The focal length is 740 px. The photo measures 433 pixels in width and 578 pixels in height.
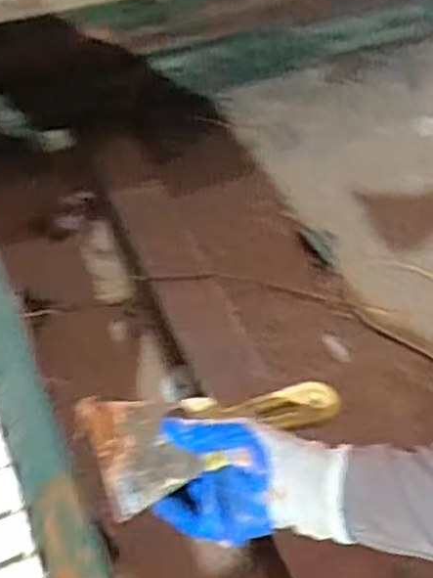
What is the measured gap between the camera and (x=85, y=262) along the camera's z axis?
172.8cm

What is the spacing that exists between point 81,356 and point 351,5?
4.594ft

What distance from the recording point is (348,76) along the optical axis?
7.816 ft

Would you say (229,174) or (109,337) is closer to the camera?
(109,337)

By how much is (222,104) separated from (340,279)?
605mm

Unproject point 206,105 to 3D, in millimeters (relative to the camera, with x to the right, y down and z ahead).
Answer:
(-28, -499, 2018)

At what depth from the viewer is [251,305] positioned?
168.9 centimetres

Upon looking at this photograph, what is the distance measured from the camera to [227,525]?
0.545 metres

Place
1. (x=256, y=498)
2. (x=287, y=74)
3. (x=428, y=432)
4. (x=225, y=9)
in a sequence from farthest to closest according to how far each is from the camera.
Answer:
(x=287, y=74), (x=225, y=9), (x=428, y=432), (x=256, y=498)

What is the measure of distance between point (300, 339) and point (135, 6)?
0.910 m

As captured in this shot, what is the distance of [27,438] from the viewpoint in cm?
64.4

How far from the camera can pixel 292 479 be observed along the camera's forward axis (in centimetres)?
52.5

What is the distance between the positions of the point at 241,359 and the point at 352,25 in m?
1.231

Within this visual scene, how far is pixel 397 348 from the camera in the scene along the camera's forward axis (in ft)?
5.421

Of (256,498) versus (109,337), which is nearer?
(256,498)

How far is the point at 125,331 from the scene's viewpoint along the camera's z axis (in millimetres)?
1655

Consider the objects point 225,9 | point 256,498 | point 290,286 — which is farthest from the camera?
point 225,9

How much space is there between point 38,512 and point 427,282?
1.338m

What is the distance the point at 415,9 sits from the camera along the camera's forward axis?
2.526 meters

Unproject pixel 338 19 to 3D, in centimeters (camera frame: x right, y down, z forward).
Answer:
(36.6, -81.4, 228.2)

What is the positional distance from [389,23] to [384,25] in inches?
1.04

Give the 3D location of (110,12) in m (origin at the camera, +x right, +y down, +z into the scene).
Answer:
(-0.257, -0.670, 1.789)

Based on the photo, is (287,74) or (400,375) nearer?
(400,375)
